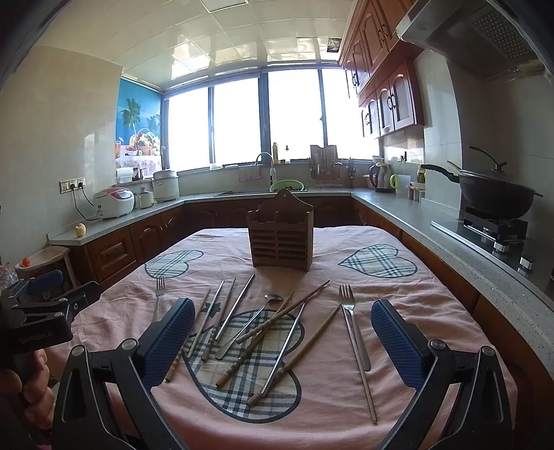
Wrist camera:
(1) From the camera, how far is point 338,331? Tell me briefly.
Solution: Maybe 27 centimeters.
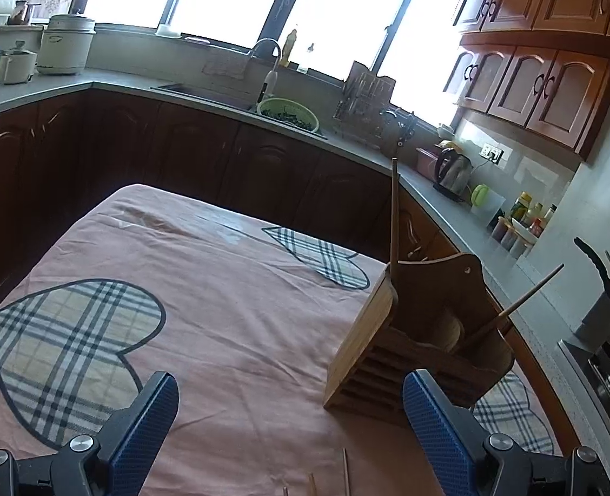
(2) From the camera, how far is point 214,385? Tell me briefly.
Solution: Maybe 31 centimeters.
